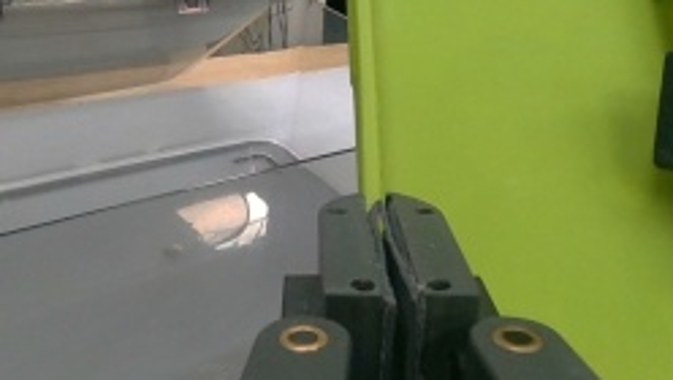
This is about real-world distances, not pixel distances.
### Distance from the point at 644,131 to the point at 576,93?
Just about 17 millimetres.

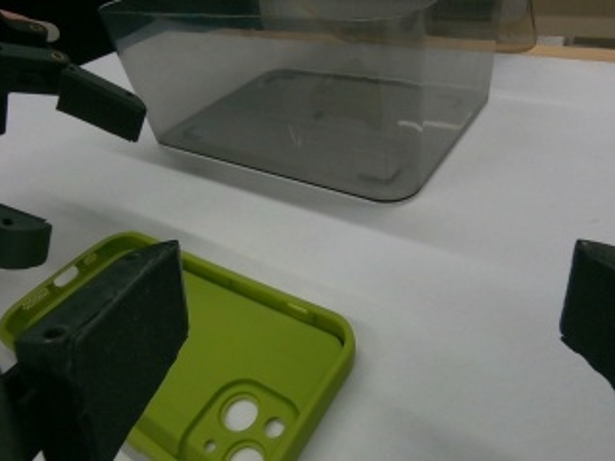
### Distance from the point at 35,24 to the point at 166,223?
Just about 116 millimetres.

